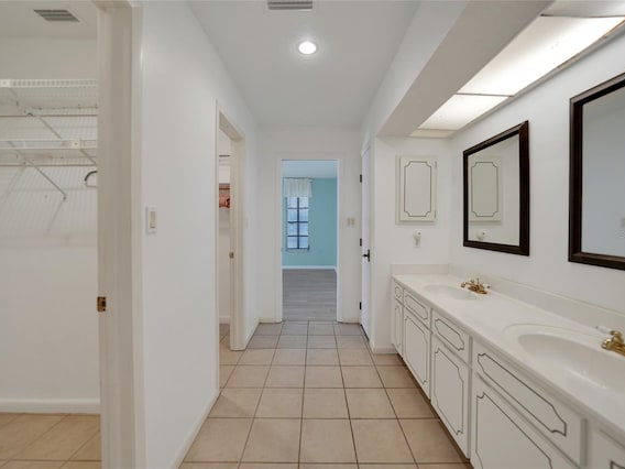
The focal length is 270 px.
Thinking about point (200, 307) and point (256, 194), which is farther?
point (256, 194)

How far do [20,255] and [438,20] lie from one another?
287 centimetres

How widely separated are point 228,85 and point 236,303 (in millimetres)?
2080

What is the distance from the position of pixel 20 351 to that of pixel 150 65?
2.11m

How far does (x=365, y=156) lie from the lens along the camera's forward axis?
315 cm

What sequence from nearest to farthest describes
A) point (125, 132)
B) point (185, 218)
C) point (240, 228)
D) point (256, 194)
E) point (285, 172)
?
point (125, 132)
point (185, 218)
point (240, 228)
point (256, 194)
point (285, 172)

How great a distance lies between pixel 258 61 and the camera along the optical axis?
2118 mm

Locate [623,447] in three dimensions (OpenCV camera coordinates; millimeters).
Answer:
(794, 546, 698)

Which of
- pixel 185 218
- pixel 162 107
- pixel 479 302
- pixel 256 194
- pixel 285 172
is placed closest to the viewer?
pixel 162 107

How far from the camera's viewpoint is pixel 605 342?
1123 millimetres

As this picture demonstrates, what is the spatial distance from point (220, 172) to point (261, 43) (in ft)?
6.29

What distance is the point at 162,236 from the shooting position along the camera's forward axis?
1.27 m

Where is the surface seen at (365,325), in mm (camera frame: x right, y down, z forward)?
(622, 1073, 3148)

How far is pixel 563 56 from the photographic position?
1404 millimetres

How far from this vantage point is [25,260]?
1757 millimetres

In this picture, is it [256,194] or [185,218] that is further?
[256,194]

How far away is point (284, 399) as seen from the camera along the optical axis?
6.65 ft

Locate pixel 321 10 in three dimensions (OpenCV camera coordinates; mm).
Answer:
(52, -1344, 1596)

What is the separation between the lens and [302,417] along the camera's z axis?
1.83m

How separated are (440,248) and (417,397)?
1.37 metres

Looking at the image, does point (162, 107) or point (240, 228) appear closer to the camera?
point (162, 107)

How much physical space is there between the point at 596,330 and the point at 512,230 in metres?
0.76

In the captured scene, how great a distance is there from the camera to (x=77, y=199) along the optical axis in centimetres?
179
